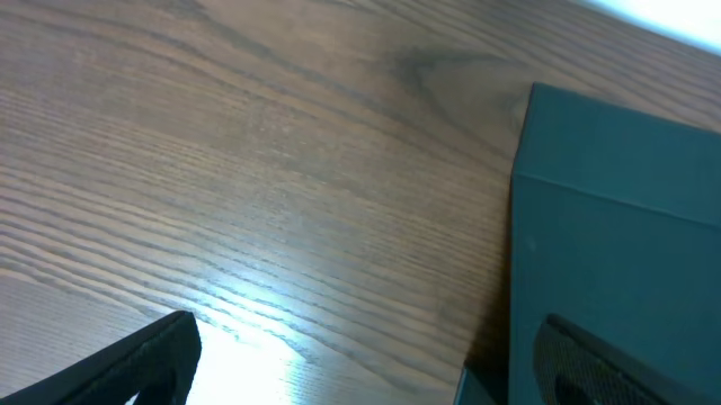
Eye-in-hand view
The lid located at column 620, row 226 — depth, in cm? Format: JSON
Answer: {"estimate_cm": 29.9}
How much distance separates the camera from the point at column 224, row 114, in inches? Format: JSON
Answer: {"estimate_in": 11.4}
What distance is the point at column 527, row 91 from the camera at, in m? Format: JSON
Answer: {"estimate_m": 0.305}
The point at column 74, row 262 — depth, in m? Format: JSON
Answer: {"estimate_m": 0.284}
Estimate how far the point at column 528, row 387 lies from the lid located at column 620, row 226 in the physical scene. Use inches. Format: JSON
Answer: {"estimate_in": 6.4}
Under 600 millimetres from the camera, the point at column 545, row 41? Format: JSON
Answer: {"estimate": true}
